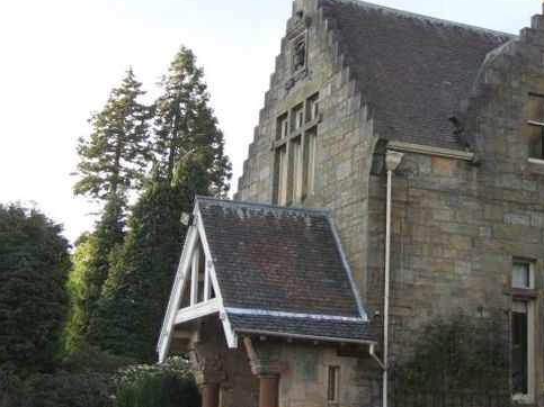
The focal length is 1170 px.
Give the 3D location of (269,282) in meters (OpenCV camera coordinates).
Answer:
(-0.04, 1.43, 21.06)

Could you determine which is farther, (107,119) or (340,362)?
(107,119)

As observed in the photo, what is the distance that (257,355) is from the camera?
66.2ft

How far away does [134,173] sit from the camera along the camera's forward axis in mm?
57803

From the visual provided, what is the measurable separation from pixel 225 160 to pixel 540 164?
3498 cm

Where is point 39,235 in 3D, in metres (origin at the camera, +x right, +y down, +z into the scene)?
(-8.26, 1.15, 42.11)

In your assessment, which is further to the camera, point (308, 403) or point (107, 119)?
point (107, 119)

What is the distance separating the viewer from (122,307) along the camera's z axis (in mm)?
46819

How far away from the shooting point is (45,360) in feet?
130

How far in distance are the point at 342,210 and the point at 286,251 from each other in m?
1.48

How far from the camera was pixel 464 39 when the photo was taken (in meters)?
26.4

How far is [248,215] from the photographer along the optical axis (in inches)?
890

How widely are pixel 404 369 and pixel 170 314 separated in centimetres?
516

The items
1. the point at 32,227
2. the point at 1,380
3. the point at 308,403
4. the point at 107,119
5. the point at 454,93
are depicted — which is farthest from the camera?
the point at 107,119

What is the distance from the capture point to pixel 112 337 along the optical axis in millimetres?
46590

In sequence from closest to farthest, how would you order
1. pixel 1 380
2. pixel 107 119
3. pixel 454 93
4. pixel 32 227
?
pixel 454 93 < pixel 1 380 < pixel 32 227 < pixel 107 119

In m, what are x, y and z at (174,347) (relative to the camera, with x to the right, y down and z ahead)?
(-2.03, 2.99, 24.27)

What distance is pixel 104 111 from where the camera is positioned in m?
59.1

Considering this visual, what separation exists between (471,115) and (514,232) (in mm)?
2429

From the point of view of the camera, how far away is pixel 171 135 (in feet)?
190

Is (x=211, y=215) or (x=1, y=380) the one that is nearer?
(x=211, y=215)

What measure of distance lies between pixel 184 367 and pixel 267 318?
60.3 ft

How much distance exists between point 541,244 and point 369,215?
148 inches
